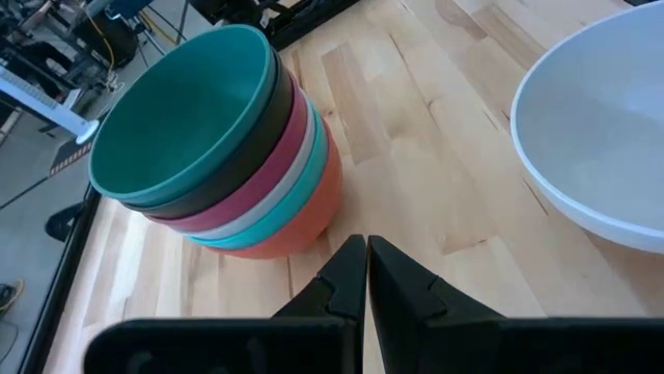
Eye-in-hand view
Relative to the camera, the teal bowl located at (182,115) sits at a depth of 28.8 centimetres.
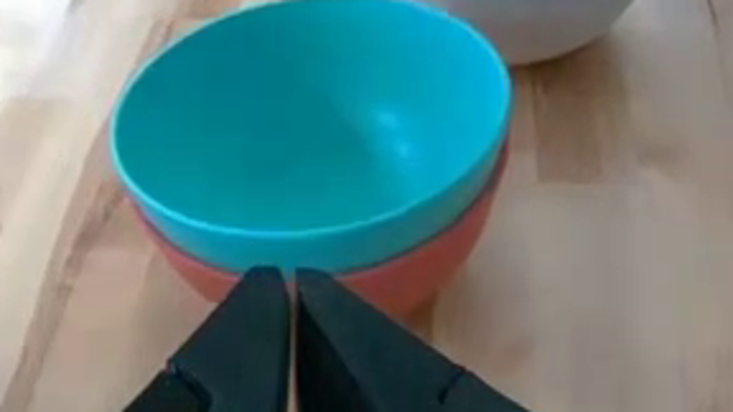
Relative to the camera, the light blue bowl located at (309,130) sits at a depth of 38.0 centimetres.
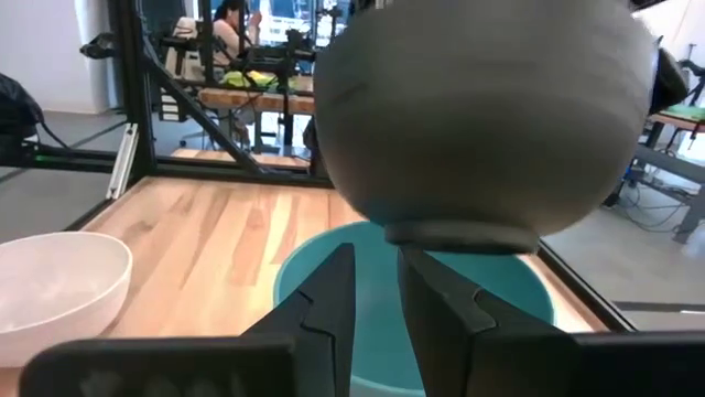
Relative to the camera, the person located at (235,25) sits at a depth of 209.3 centimetres.
